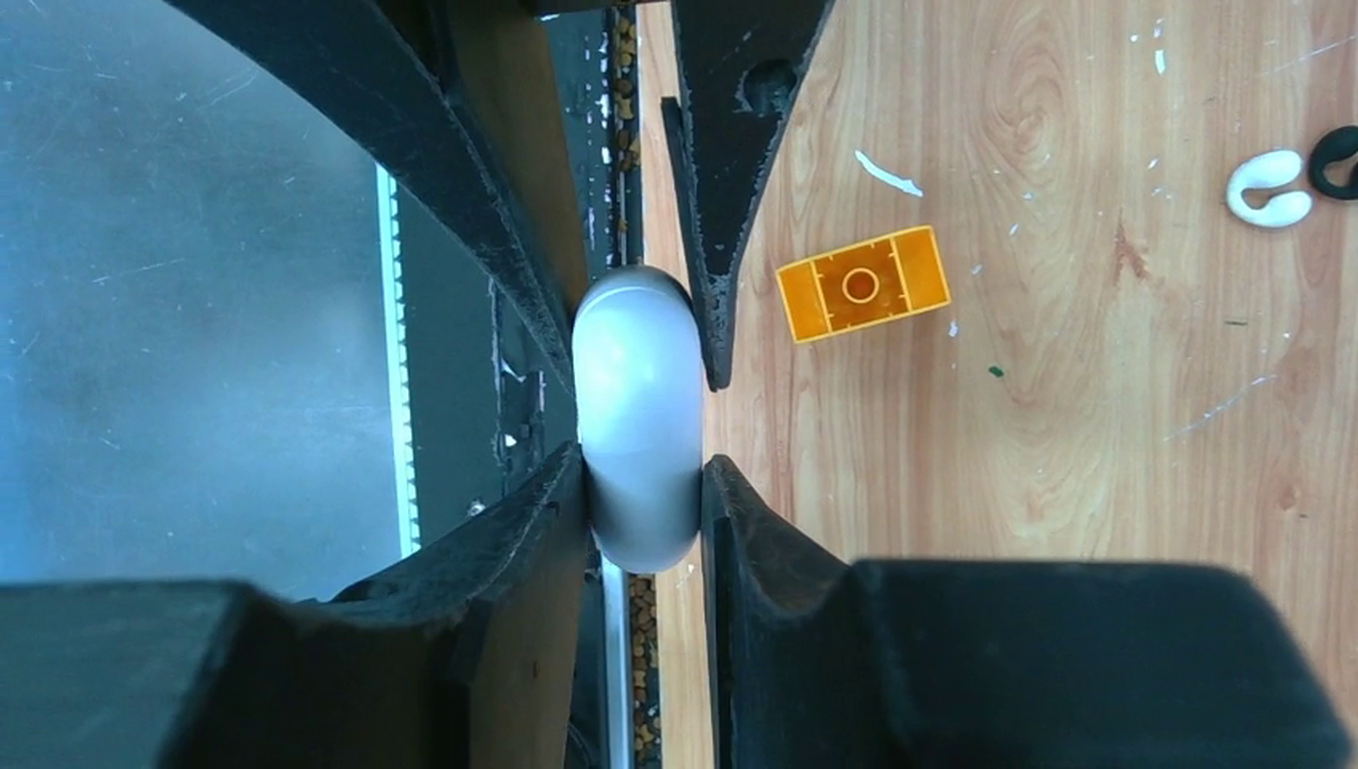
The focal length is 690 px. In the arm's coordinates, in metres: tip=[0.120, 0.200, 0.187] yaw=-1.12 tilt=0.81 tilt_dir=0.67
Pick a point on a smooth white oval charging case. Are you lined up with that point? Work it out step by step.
Smooth white oval charging case: pixel (634, 337)
Where the gripper would land if lowered vertically: (644, 463)
Error right in the image: about 0.006 m
Error up in the image: about 0.028 m
Image right, in the arm's axes = (cos(yaw), sin(yaw)) = (cos(-1.12), sin(-1.12)) = (0.436, -0.900)
Image up, in the arm's axes = (-sin(yaw), cos(yaw)) = (0.900, 0.436)
Move = error right * image right + error up * image up = 0.006 * (0.436, -0.900) + 0.028 * (0.900, 0.436) = (0.028, 0.007) m
Target = tip + move = (0.120, 0.200) + (0.028, 0.007) = (0.148, 0.207) m
Length of the move = sqrt(0.028^2 + 0.007^2) = 0.029 m
Lined up (within 0.02 m)? 0.029 >= 0.02, so no
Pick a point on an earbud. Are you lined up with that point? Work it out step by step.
Earbud: pixel (1270, 169)
Where the gripper would land if lowered vertically: (644, 463)
Error right in the image: about 0.192 m
Error up in the image: about 0.085 m
Image right, in the arm's axes = (cos(yaw), sin(yaw)) = (cos(-1.12), sin(-1.12)) = (0.436, -0.900)
Image up, in the arm's axes = (-sin(yaw), cos(yaw)) = (0.900, 0.436)
Move = error right * image right + error up * image up = 0.192 * (0.436, -0.900) + 0.085 * (0.900, 0.436) = (0.160, -0.136) m
Target = tip + move = (0.120, 0.200) + (0.160, -0.136) = (0.280, 0.064) m
Length of the move = sqrt(0.160^2 + (-0.136)^2) = 0.210 m
Lined up (within 0.02 m)? 0.210 >= 0.02, so no
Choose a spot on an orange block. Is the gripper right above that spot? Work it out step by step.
Orange block: pixel (875, 281)
Where the gripper would land if lowered vertically: (644, 463)
Error right in the image: about 0.053 m
Error up in the image: about 0.045 m
Image right, in the arm's axes = (cos(yaw), sin(yaw)) = (cos(-1.12), sin(-1.12)) = (0.436, -0.900)
Image up, in the arm's axes = (-sin(yaw), cos(yaw)) = (0.900, 0.436)
Move = error right * image right + error up * image up = 0.053 * (0.436, -0.900) + 0.045 * (0.900, 0.436) = (0.064, -0.028) m
Target = tip + move = (0.120, 0.200) + (0.064, -0.028) = (0.184, 0.172) m
Length of the move = sqrt(0.064^2 + (-0.028)^2) = 0.070 m
Lined up (within 0.02 m)? 0.070 >= 0.02, so no
